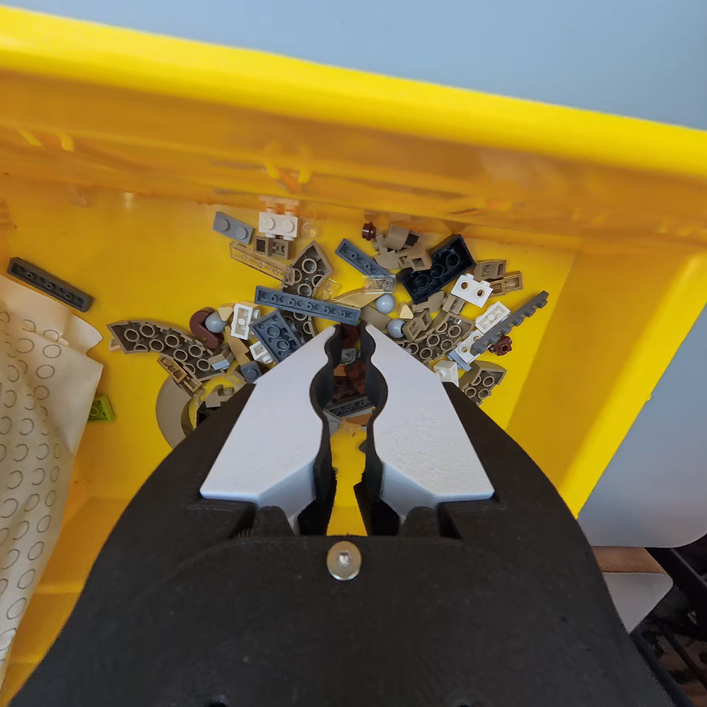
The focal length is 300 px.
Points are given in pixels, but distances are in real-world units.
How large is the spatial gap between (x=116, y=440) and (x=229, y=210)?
5.82 inches

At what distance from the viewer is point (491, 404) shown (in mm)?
180

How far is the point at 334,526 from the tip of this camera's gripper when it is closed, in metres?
0.136

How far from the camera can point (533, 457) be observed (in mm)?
167

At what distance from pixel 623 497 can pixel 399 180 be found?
0.293 metres

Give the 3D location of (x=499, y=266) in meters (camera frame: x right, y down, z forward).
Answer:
(0.071, -0.042, 0.144)

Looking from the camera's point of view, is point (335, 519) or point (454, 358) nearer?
point (454, 358)

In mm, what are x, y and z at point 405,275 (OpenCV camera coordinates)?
(25, -37, 141)

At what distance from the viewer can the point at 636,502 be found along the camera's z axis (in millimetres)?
227

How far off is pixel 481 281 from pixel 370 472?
0.349 ft

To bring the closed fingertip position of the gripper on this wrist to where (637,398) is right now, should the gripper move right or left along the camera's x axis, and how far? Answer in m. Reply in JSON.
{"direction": "right", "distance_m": 0.121}

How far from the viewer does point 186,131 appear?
0.050 metres

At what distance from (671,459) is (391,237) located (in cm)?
25.9

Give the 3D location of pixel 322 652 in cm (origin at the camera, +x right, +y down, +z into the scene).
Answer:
(-0.4, 4.1, 4.1)

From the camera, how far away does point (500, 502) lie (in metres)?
0.063

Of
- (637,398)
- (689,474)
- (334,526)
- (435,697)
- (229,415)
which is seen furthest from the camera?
(689,474)

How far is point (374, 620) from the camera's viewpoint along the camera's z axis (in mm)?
44

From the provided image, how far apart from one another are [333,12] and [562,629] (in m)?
0.181

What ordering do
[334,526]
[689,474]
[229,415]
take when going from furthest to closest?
1. [689,474]
2. [334,526]
3. [229,415]

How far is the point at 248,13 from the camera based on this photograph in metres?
0.108

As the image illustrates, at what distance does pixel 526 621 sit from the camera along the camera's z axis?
43 millimetres

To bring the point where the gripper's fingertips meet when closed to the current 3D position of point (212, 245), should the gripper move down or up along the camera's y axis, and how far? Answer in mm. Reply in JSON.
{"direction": "up", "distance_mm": 35}

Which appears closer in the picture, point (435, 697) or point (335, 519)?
point (435, 697)

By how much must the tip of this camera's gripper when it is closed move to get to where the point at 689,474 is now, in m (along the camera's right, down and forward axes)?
(0.248, 0.104, 0.066)

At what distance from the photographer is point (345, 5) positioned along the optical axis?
10.8 centimetres

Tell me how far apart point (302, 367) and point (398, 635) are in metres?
0.075

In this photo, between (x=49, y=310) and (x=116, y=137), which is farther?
(x=49, y=310)
